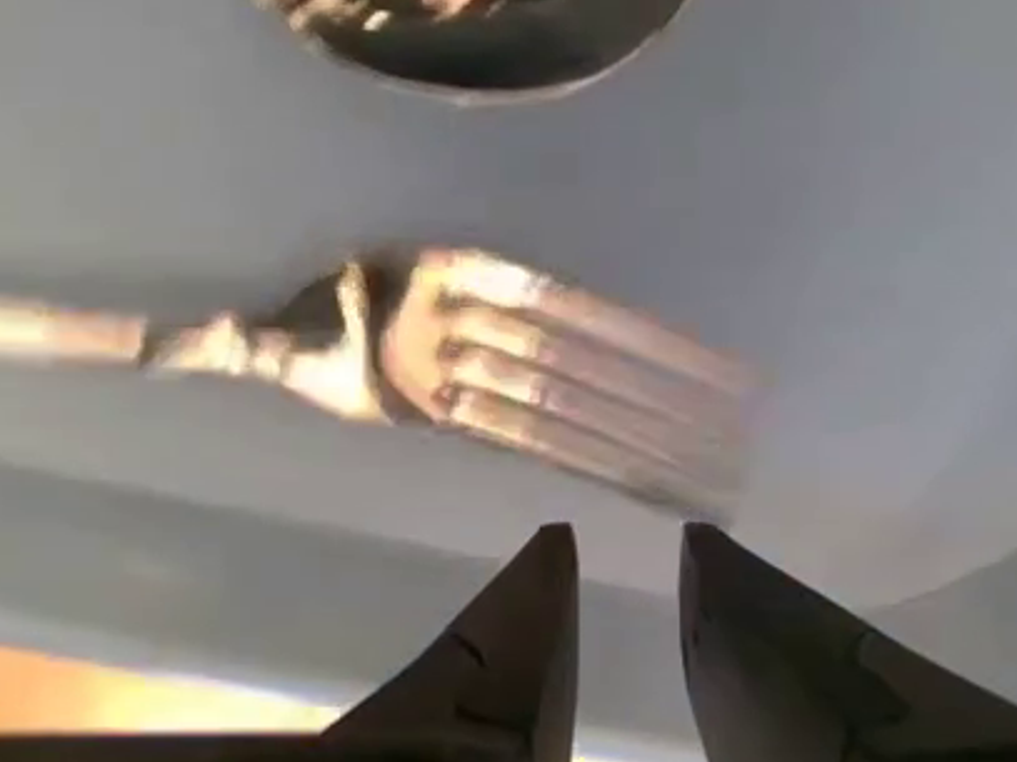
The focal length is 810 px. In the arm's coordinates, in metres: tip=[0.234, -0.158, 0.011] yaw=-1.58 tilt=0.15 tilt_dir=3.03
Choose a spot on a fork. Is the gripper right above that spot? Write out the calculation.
Fork: pixel (436, 338)
Going straight down, the gripper lands at: (605, 480)
Error right in the picture ≈ -0.026 m
Error up in the picture ≈ 0.025 m
Picture right, in the arm's axes = (cos(yaw), sin(yaw)) = (cos(-1.58), sin(-1.58)) = (-0.009, -1.000)
Picture up, in the arm's axes = (-sin(yaw), cos(yaw)) = (1.000, -0.009)
Move = error right * picture right + error up * picture up = -0.026 * (-0.009, -1.000) + 0.025 * (1.000, -0.009) = (0.025, 0.026) m
Goal = tip + move = (0.234, -0.158) + (0.025, 0.026) = (0.259, -0.132) m
Distance to move = sqrt(0.025^2 + 0.026^2) = 0.036 m
Lined up (within 0.02 m)? 0.036 >= 0.02, so no
